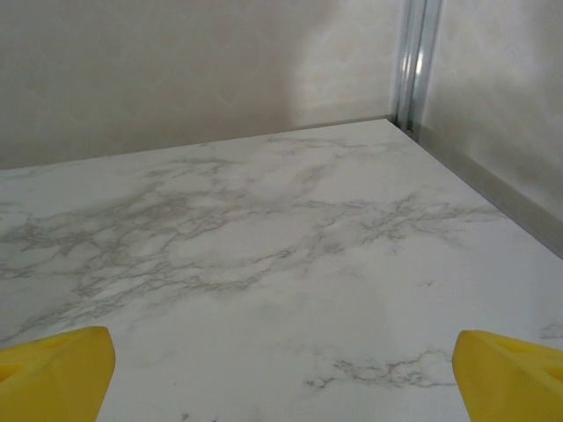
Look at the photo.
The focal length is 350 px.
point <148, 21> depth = 0.40 m
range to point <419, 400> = 0.18 m
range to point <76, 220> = 0.32 m
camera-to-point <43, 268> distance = 0.27 m
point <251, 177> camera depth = 0.37 m
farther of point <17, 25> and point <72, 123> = Point <72, 123>
